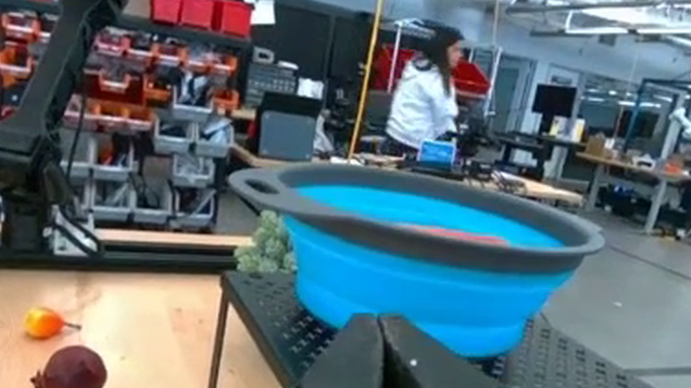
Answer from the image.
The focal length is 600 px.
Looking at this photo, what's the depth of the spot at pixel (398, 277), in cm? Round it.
I'd estimate 29 cm.
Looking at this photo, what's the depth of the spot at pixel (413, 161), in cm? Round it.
I'd estimate 304 cm.
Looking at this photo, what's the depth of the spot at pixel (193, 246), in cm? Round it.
I'd estimate 86 cm.
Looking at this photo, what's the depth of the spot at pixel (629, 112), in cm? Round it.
I'd estimate 609 cm.
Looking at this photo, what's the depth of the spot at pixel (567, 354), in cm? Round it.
I'd estimate 38 cm.
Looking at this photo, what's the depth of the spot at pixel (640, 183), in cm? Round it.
I'd estimate 650 cm.
